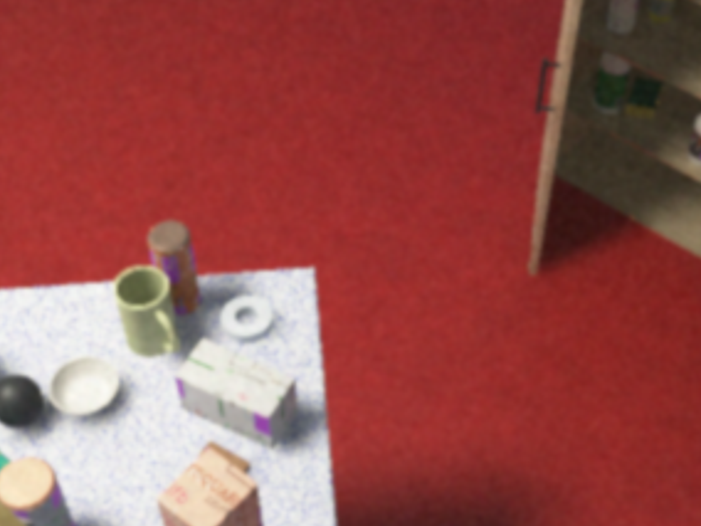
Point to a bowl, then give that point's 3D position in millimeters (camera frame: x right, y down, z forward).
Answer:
(82, 384), at (-338, 153, 1442)

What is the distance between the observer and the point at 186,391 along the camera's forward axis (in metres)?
1.38

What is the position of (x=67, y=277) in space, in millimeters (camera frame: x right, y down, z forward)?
(-610, 32, 2465)

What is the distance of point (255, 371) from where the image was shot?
1370 mm

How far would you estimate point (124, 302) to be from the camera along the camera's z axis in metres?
1.46

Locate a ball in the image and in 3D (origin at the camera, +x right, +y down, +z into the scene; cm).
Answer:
(16, 401), at (-39.9, 16.5, 135.8)

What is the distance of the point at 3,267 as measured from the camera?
8.157 feet

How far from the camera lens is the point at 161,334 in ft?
4.75

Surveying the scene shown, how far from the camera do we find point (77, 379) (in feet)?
4.74

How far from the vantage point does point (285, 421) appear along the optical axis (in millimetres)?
1385

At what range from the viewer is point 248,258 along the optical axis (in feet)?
8.19
